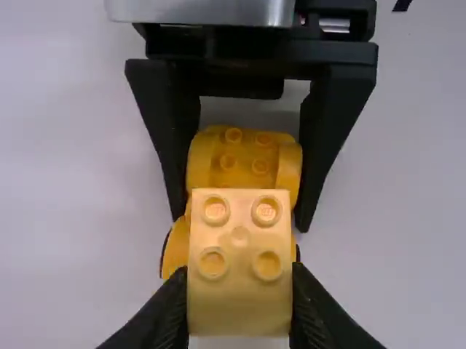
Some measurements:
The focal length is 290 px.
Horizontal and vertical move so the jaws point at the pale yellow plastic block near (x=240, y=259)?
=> 0.0 centimetres left, 1.2 centimetres up
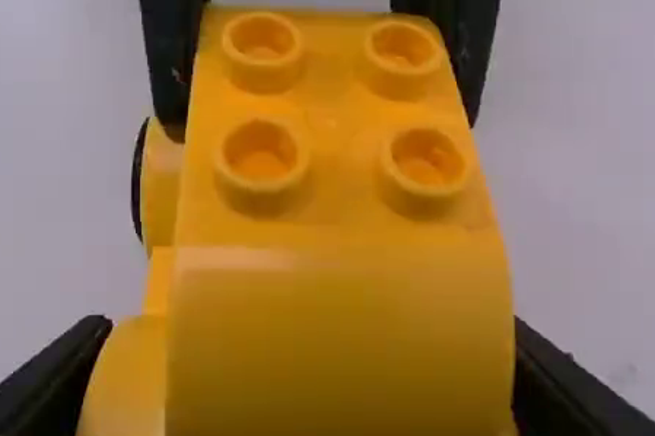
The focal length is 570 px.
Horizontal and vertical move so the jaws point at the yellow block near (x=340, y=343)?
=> 0.4 centimetres right, 3.1 centimetres up
